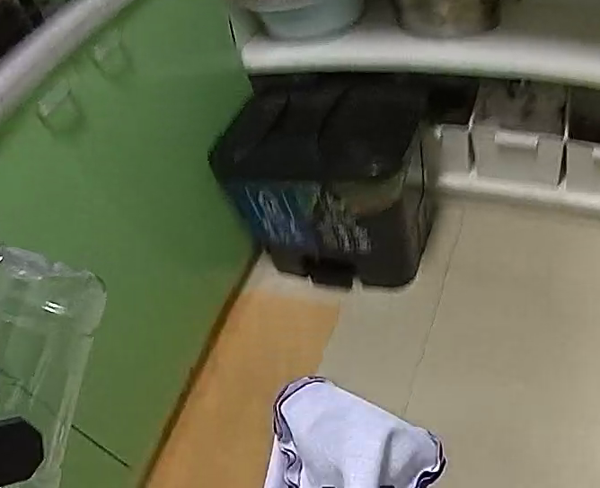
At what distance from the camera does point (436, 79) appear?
118.8 cm

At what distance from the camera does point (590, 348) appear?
98.3 cm

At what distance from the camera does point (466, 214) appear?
131.8 cm

